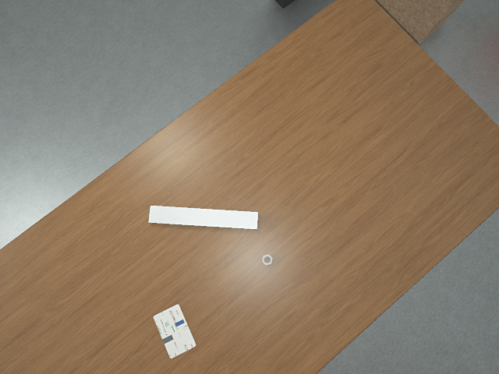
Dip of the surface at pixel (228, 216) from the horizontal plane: 0 degrees
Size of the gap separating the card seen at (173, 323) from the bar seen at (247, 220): 155 millimetres
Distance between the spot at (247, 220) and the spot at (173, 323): 245 millimetres
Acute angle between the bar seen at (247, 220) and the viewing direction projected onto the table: 90 degrees
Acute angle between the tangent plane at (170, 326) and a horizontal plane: 0 degrees
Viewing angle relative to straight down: 11 degrees
